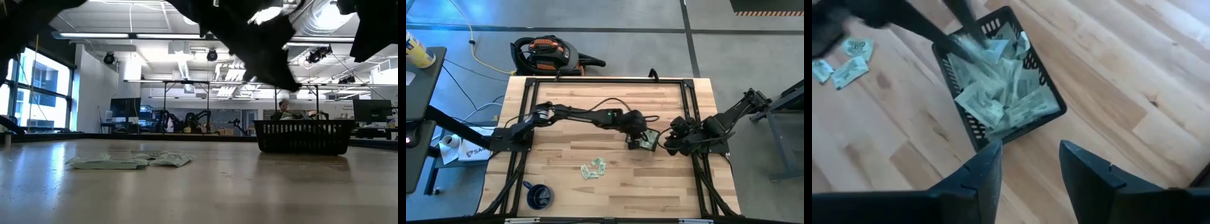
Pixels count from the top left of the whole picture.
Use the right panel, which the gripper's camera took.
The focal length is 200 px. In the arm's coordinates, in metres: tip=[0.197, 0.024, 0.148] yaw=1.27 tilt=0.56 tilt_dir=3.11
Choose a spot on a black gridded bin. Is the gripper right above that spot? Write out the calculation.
Black gridded bin: at (975, 129)
Where the gripper would land: (1043, 148)
Offset right in the picture ≈ -0.079 m
Offset up in the picture ≈ 0.021 m
Picture right, in the arm's axes = (cos(yaw), sin(yaw)) = (cos(1.27), sin(1.27)) = (0.296, 0.955)
Picture up, in the arm's axes = (-sin(yaw), cos(yaw)) = (-0.955, 0.296)
Move = offset right × picture right + offset up × picture up = -0.079 × (0.296, 0.955) + 0.021 × (-0.955, 0.296) = (-0.043, -0.069) m
Target = tip + move = (0.197, 0.024) + (-0.043, -0.069) = (0.154, -0.045) m
Distance to move = √((-0.043)² + (-0.069)²) = 0.081 m
Lined up (within 0.02 m)? 0.081 ≥ 0.02, so no
